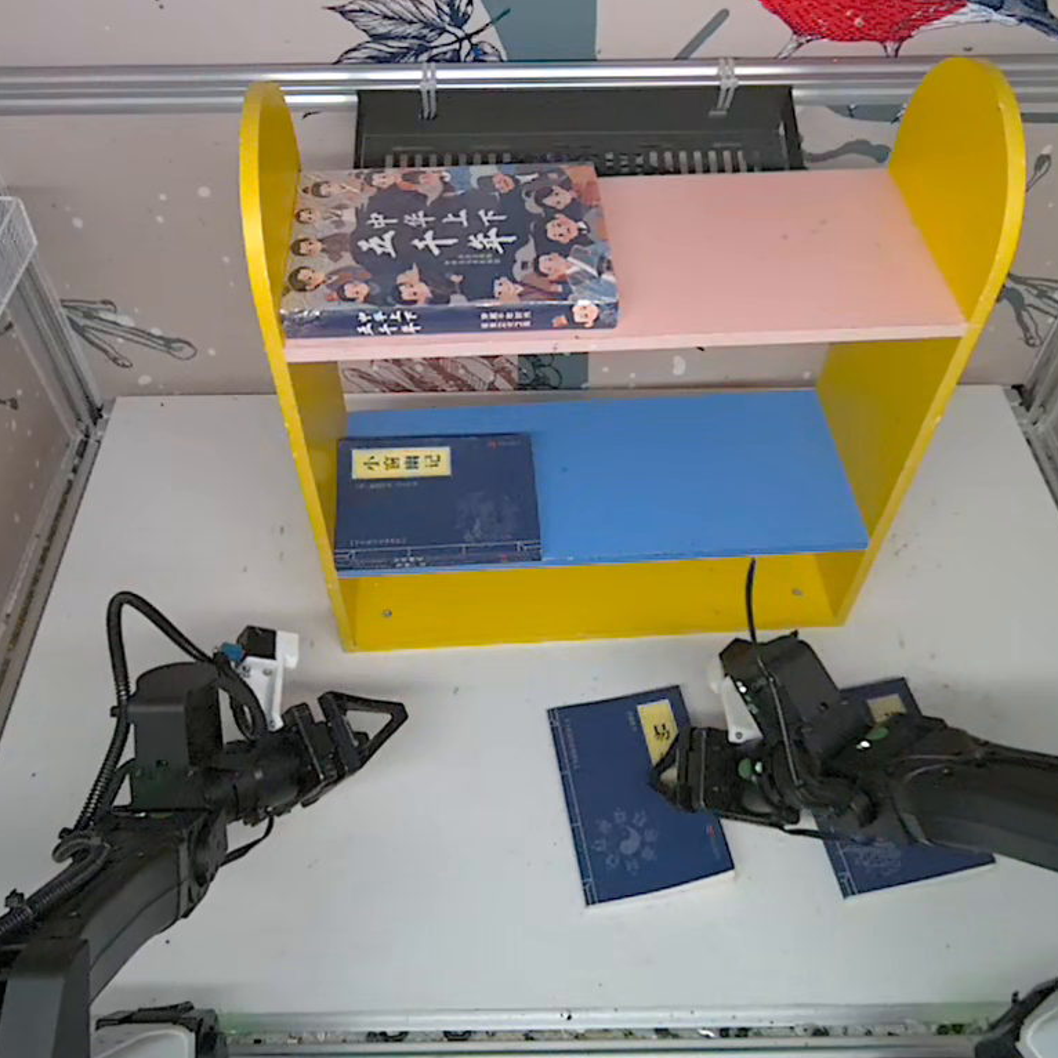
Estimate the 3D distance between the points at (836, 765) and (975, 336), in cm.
32.2
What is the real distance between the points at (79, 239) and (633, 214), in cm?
63.2
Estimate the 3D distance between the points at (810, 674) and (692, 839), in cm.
23.3
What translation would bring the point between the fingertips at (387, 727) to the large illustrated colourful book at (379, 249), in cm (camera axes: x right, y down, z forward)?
1.0, -38.0, -13.4
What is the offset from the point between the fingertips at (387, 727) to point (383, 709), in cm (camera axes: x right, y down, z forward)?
0.1, -2.4, -3.8
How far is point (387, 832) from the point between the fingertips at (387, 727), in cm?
10.0
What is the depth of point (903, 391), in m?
0.77
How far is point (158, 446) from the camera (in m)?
1.22
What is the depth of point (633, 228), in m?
0.79
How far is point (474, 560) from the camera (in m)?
0.89
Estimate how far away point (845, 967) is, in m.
0.82
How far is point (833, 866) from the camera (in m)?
0.86
